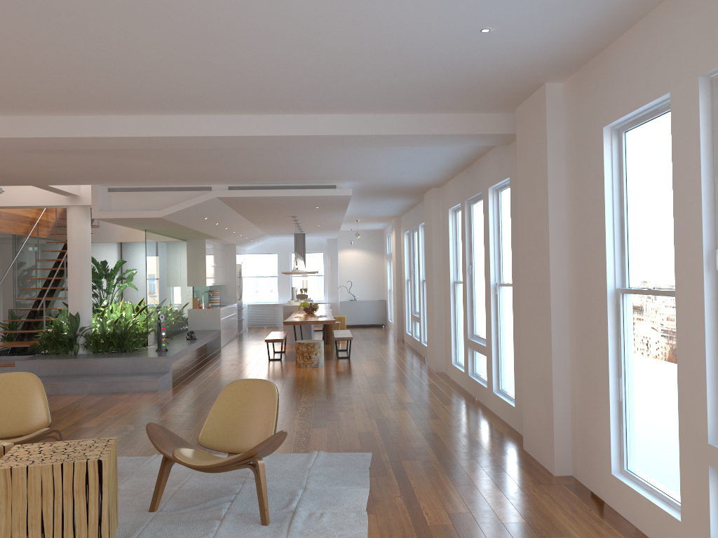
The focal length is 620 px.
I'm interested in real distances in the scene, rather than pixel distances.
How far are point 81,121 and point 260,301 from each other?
13329 mm

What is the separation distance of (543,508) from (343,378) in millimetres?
5125

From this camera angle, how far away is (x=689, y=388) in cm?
297

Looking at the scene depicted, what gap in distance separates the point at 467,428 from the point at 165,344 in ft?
17.4

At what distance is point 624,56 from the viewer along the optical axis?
3536mm

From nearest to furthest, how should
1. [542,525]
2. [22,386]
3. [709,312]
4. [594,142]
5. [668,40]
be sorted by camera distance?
[709,312] → [668,40] → [542,525] → [594,142] → [22,386]

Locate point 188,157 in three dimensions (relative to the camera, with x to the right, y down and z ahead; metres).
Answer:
(-1.76, -1.15, 6.41)

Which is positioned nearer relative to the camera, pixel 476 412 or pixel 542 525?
pixel 542 525

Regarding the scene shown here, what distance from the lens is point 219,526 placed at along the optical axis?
3614 millimetres

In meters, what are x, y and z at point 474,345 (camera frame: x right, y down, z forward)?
(1.34, 0.89, 7.23)

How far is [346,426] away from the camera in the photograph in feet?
19.6

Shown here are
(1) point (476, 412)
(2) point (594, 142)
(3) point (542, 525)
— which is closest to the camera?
(3) point (542, 525)

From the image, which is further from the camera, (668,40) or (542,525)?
(542,525)

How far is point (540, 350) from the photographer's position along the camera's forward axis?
15.3 feet

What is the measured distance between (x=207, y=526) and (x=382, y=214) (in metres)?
9.85

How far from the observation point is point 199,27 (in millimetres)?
3327

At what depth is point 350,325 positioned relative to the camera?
1769cm

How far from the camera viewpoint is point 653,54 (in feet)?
10.6

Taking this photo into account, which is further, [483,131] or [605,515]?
[483,131]

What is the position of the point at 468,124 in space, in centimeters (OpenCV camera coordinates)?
(92, -122, 524)

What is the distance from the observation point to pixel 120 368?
863cm

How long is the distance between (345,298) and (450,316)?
9.28m

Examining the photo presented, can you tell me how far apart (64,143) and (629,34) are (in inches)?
174
